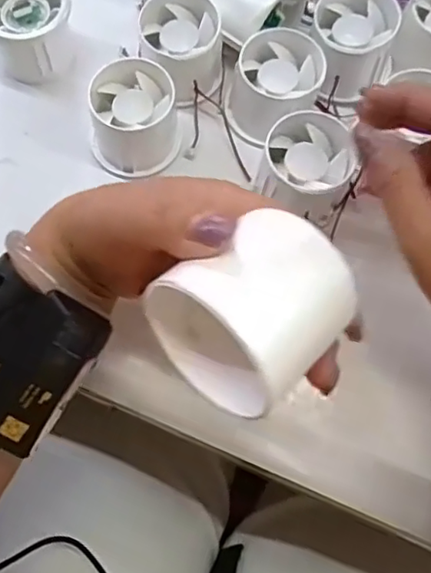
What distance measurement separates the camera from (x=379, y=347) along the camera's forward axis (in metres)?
0.37

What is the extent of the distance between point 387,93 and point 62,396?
20.3 centimetres

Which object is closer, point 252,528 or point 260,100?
point 260,100

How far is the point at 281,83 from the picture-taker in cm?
34.7

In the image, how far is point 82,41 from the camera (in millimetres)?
379

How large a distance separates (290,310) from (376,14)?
25.0 centimetres

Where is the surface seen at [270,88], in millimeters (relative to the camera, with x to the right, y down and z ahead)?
(33, -120, 346)

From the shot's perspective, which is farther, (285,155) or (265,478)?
(265,478)

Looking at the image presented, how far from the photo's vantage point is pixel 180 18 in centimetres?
35.3

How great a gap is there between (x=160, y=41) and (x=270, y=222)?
0.655 ft

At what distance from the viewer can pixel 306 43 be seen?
13.70 inches

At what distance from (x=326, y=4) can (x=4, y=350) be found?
0.28 meters

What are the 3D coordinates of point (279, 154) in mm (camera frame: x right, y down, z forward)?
(37, -77, 336)

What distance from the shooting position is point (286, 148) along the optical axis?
1.099 ft

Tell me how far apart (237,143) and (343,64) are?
0.08 m

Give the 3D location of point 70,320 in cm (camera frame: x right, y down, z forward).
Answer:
(-5.9, 1.3, 23.5)

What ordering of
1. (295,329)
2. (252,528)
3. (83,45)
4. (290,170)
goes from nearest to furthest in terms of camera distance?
(295,329)
(290,170)
(83,45)
(252,528)

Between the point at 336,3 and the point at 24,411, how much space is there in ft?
0.99

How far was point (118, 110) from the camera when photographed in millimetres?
334

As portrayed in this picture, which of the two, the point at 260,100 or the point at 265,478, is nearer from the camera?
the point at 260,100

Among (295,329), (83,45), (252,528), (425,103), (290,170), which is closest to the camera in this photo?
(295,329)

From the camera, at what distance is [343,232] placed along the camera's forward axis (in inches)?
14.17

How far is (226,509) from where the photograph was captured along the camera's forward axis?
0.51 metres
